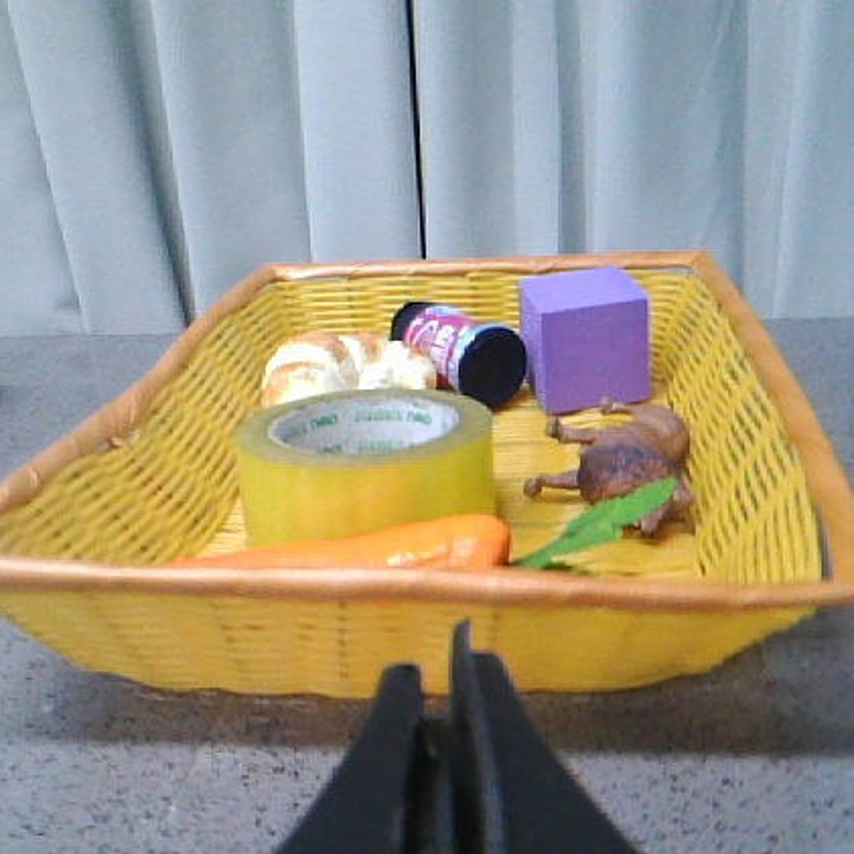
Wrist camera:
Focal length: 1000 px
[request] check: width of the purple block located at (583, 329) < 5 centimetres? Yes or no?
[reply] no
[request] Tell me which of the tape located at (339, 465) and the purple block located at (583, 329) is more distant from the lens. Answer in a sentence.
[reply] The purple block, it's more distant.
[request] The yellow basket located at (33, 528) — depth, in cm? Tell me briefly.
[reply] Around 34.9 centimetres.
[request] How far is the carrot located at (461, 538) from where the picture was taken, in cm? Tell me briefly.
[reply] Somewhere near 34.0 centimetres.
